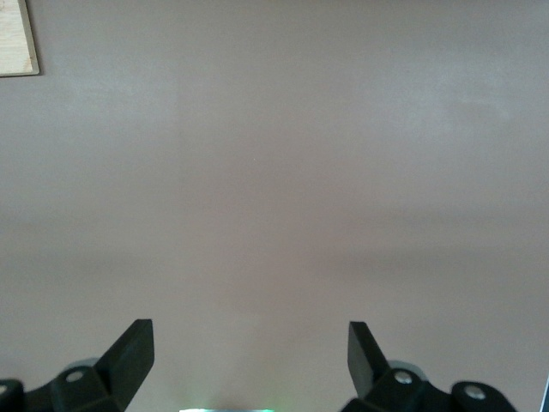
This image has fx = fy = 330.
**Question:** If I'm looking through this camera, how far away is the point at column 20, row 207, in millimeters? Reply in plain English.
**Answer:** It's roughly 582 millimeters from the lens.

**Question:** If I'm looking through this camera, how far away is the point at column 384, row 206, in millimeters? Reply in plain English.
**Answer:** It's roughly 600 millimeters from the lens.

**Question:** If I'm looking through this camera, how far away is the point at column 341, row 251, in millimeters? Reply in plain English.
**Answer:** It's roughly 615 millimeters from the lens.

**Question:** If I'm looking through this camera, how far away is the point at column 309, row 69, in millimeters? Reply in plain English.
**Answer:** It's roughly 547 millimeters from the lens.

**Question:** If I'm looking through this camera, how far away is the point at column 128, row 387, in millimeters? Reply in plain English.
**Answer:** It's roughly 125 millimeters from the lens.

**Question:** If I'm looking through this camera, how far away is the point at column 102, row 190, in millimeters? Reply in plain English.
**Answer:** It's roughly 580 millimeters from the lens.

